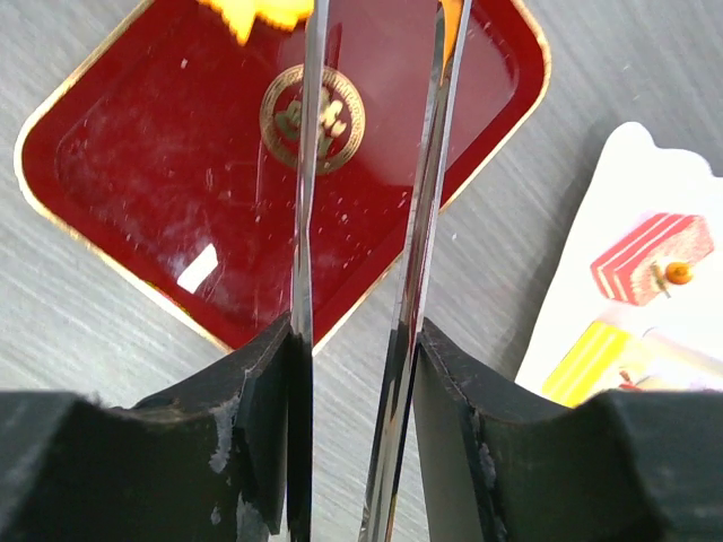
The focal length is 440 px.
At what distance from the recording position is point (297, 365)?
0.12 m

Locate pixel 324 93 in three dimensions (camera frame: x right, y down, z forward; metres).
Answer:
(-0.020, -0.093, 0.231)

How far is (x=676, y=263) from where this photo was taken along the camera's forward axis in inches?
10.36

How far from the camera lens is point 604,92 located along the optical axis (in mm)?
279

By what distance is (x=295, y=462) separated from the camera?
119 millimetres

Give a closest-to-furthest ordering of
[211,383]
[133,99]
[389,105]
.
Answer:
[211,383] < [133,99] < [389,105]

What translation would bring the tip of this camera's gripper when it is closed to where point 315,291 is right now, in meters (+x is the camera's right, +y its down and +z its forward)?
(-0.024, -0.006, 0.101)

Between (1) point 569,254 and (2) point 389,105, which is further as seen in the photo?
(1) point 569,254

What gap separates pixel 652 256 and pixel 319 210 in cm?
20.5

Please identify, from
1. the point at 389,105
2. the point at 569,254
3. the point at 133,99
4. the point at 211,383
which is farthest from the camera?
the point at 569,254

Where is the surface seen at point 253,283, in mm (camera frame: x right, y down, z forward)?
(-59, 7, 240)

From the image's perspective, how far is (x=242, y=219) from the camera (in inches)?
9.13

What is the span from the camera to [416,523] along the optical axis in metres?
0.30

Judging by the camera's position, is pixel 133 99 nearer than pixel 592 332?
Yes

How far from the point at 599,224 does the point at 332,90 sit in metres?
0.19

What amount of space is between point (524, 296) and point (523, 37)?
155mm

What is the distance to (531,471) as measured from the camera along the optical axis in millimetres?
50

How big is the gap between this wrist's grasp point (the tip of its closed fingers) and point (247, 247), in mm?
108

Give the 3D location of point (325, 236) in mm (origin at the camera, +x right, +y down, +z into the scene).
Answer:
(-21, -19, 245)

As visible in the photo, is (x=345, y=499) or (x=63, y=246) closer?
(x=63, y=246)

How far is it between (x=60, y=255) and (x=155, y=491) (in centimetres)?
20.7

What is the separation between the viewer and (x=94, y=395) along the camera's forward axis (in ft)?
0.76

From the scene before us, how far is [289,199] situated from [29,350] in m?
0.15

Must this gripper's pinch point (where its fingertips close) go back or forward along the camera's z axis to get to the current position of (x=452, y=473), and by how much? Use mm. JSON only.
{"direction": "back", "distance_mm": 72}

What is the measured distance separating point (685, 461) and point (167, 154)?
0.759 ft

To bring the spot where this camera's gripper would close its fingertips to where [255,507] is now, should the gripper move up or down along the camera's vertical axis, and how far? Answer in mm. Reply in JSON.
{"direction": "down", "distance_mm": 29}

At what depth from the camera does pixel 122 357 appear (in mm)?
231
